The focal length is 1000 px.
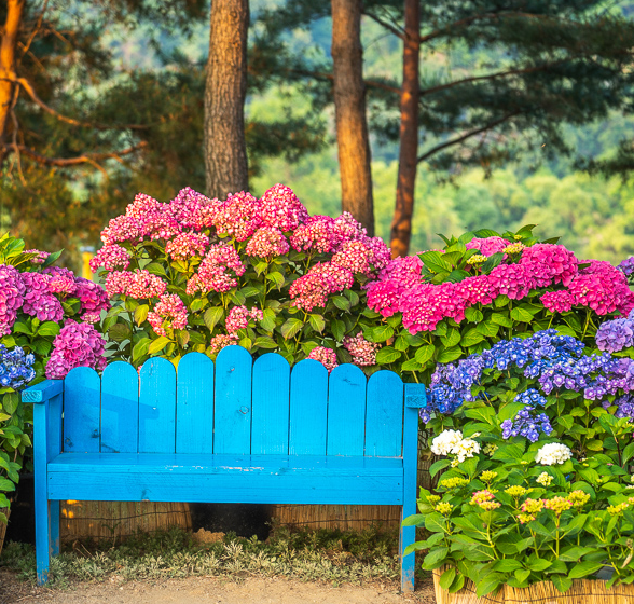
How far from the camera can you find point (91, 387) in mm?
3872

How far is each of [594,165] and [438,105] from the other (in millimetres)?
2807

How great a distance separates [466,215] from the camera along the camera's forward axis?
43744 millimetres

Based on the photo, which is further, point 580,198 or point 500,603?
point 580,198

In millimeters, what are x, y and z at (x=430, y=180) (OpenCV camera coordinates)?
(5136, -5487, 46669)

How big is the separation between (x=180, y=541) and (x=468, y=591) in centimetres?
147

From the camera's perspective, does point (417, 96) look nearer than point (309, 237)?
No

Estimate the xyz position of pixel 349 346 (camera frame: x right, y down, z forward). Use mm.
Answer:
(131, 181, 4055)

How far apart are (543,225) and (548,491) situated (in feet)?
127

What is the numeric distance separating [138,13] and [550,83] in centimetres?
560

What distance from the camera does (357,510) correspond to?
426cm

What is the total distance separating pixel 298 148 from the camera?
12.6 m

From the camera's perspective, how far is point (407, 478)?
3.70 m

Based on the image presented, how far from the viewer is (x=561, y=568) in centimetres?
293

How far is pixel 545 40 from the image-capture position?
12198 mm

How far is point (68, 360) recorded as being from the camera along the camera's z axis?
12.9 feet

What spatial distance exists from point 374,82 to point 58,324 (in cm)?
1239

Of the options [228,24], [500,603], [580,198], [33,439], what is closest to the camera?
[500,603]

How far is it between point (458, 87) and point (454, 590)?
12.7 m

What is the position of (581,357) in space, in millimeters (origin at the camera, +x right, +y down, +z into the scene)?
(935, 200, 3630)

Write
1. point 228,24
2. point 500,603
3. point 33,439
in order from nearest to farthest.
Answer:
1. point 500,603
2. point 33,439
3. point 228,24

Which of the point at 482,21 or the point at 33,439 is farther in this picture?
the point at 482,21

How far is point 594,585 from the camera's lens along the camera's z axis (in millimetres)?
2964
